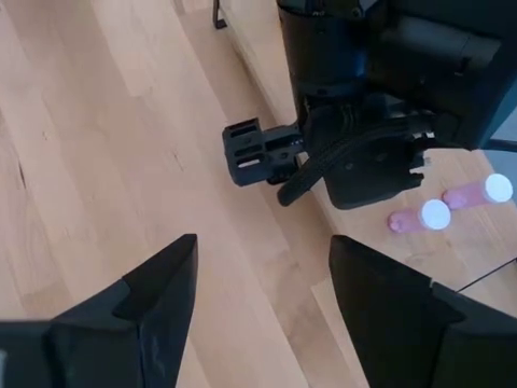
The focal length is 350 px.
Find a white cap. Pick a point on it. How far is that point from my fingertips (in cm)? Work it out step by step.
Where the fingertips would meet: pixel (264, 247), depth ≈ 10.9 cm
White cap: pixel (435, 211), depth ≈ 30.1 cm
Ahead = object depth − fingertip depth = 30.1 − 10.9 = 19.2 cm
Right of the fingertips ≈ 16.8 cm
Down from the fingertips ≈ 0.2 cm
Total distance = √(ahead² + right² + down²) = √(19.2² + 16.8² + 0.2²) = 25.5 cm
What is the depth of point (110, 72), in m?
0.419
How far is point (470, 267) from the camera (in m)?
0.356
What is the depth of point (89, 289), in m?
0.366
